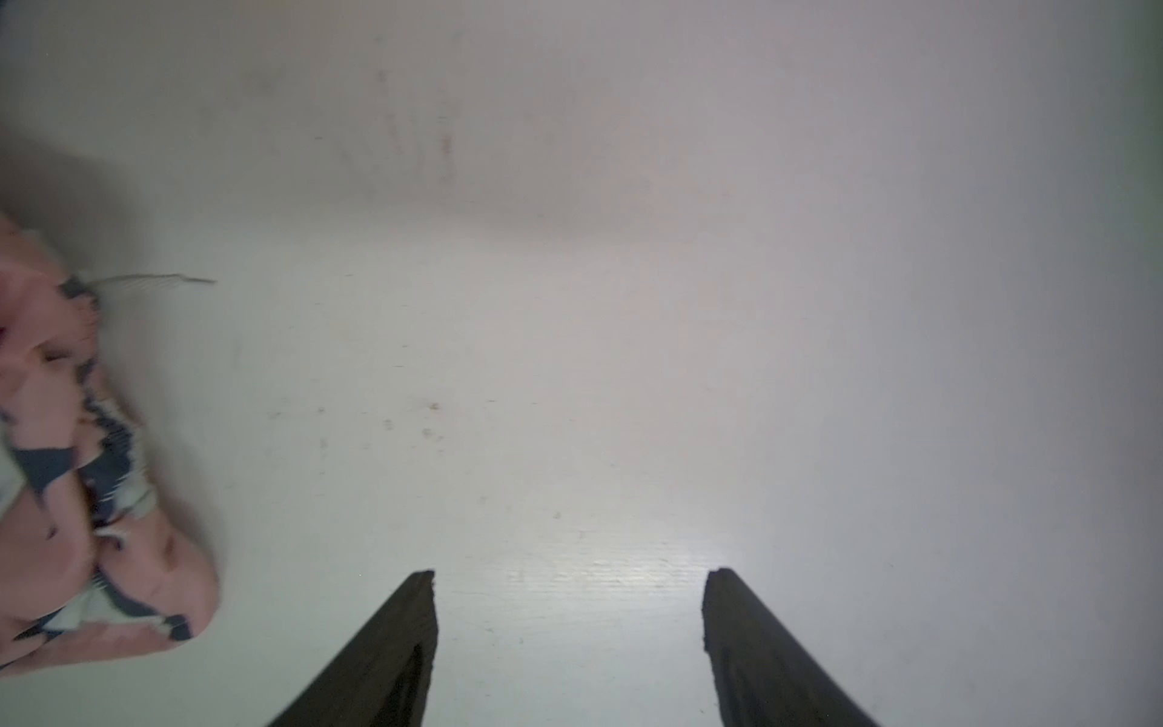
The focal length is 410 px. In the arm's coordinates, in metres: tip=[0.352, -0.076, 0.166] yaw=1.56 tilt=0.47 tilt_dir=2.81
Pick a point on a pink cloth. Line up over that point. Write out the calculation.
Pink cloth: at (106, 584)
Where the gripper would land: (537, 440)
Error right in the picture ≈ -0.209 m
Error up in the picture ≈ -0.052 m
Picture right, in the arm's axes = (cos(yaw), sin(yaw)) = (cos(1.56), sin(1.56)) = (0.011, 1.000)
Picture up, in the arm's axes = (-sin(yaw), cos(yaw)) = (-1.000, 0.011)
Move = error right × picture right + error up × picture up = -0.209 × (0.011, 1.000) + (-0.052) × (-1.000, 0.011) = (0.050, -0.210) m
Goal = tip + move = (0.352, -0.076) + (0.050, -0.210) = (0.402, -0.286) m
Distance to move = √(0.050² + (-0.210)²) = 0.216 m
Lined up to begin with (within 0.02 m)? 0.216 ≥ 0.02, so no
